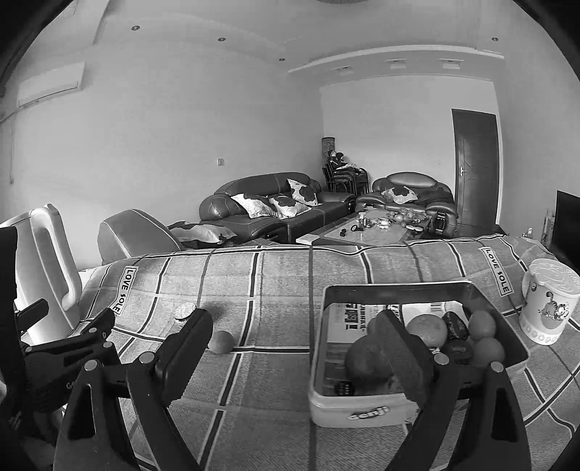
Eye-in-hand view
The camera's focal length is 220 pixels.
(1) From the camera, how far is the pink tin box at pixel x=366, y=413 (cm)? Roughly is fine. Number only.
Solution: 12
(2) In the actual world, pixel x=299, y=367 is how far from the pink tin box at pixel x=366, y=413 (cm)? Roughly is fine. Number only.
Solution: 9
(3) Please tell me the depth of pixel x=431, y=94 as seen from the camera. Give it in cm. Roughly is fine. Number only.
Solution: 269
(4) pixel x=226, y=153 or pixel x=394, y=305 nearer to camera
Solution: pixel x=394, y=305
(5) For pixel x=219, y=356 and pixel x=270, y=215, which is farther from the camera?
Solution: pixel x=270, y=215
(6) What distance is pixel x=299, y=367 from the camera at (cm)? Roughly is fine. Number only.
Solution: 20
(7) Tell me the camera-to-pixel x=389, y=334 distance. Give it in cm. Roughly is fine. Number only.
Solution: 9
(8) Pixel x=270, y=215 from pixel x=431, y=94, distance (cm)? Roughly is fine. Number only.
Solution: 369
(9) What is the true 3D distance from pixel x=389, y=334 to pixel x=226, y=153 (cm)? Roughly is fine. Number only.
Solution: 289
